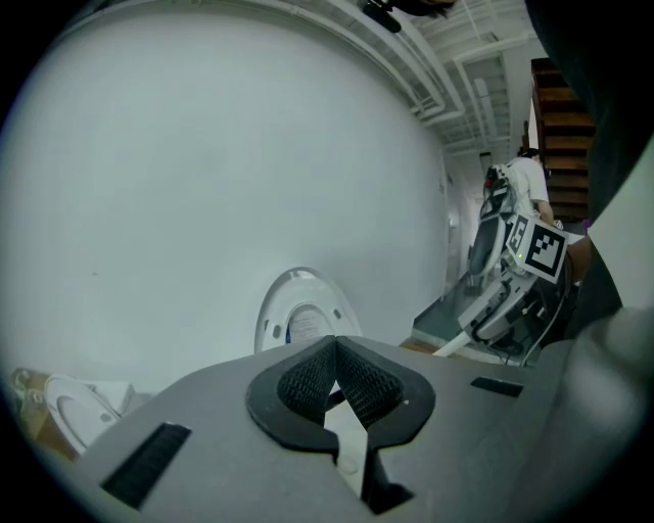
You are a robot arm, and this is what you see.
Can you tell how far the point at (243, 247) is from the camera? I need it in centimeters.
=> About 47.2 centimeters
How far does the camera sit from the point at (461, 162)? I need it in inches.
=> About 79.7 inches
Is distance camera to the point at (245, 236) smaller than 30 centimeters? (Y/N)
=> N
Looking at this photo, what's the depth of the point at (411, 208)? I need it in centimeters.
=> About 106.2 centimeters
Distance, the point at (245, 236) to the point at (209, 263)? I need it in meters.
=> About 0.144 meters
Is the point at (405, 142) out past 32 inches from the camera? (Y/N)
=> Y
